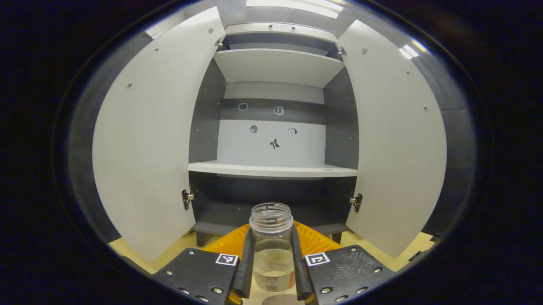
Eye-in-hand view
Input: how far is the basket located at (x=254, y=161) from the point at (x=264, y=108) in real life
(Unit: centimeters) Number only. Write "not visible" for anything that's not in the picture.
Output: not visible
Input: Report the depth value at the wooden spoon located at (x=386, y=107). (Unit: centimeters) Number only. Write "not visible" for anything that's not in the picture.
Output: not visible
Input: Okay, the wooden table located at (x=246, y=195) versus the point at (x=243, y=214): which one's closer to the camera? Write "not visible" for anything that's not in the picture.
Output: not visible
Input: At which pixel can you see a cabinet, and how far away, in centimeters? Write "not visible" for anything that's not in the picture.
Output: (x=275, y=169), 34.5 centimetres
